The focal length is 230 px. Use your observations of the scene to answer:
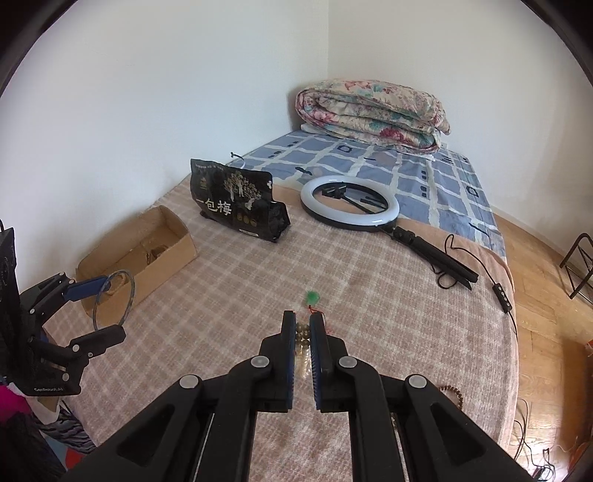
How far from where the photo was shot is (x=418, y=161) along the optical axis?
86.3cm

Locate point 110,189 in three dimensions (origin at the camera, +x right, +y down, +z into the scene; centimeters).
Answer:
(-50.0, -18.0, 43.3)

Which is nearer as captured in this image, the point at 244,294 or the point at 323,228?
the point at 244,294

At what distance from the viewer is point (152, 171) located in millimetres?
541

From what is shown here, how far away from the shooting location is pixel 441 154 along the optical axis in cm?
101.4

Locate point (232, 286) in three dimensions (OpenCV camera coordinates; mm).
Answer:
(-113, 50, 382)

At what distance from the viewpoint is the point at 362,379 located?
63 millimetres

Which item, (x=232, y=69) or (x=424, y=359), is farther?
(x=232, y=69)

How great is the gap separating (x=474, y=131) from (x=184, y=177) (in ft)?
5.31

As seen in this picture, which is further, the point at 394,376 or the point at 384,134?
the point at 384,134

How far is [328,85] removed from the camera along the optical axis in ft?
2.78

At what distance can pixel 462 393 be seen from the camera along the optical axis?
22.8 centimetres

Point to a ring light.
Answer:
(350,202)

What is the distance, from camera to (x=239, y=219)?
456mm

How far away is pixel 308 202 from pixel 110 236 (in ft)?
1.56

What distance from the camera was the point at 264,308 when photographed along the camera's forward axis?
0.35m

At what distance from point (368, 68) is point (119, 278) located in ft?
5.36

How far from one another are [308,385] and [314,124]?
113.0 centimetres
